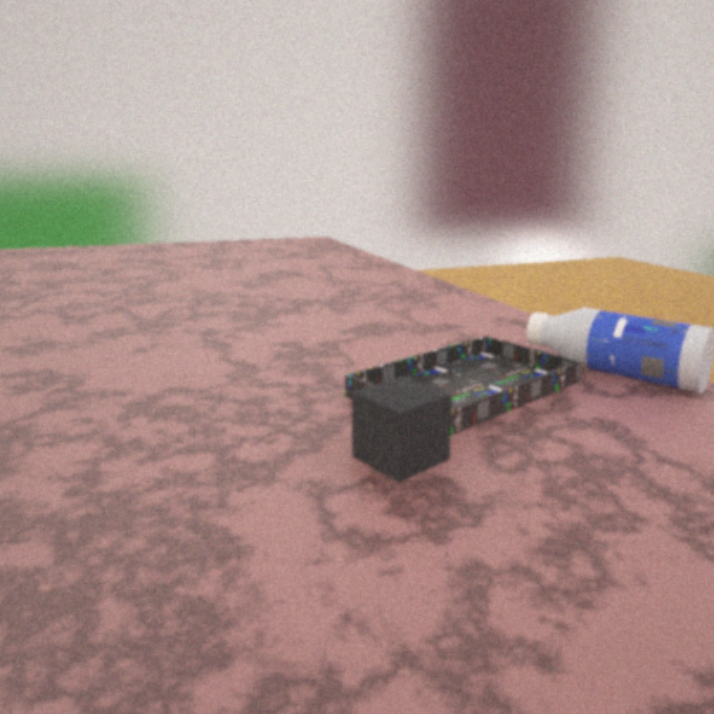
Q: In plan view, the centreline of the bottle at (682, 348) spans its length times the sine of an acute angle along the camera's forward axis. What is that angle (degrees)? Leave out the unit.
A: 41
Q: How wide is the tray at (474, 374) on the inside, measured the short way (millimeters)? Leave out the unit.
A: 96
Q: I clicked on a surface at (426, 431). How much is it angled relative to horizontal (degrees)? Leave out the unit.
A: 90
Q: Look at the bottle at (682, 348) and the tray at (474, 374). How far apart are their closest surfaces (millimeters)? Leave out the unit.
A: 14
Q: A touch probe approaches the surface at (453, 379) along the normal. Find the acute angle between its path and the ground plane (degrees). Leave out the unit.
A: 90
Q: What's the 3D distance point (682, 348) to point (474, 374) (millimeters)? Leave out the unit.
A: 164
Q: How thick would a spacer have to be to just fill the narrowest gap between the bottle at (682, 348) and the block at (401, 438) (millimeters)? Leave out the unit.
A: 196
